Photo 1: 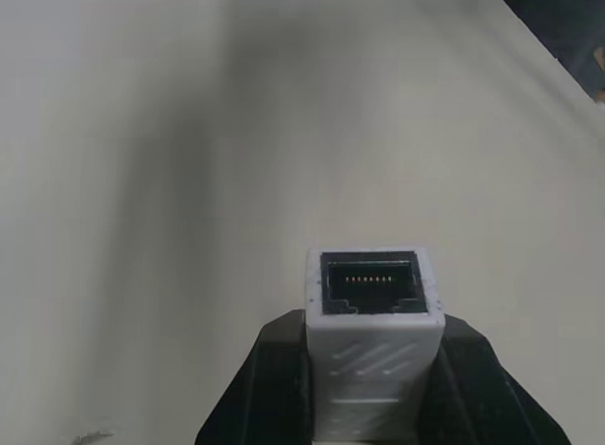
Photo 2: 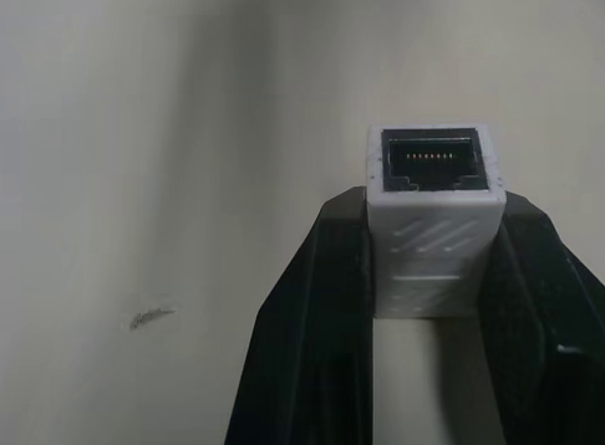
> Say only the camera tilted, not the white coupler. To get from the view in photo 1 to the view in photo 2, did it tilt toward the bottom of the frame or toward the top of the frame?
toward the bottom of the frame
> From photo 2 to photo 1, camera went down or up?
up
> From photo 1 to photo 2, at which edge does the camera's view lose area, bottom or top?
top
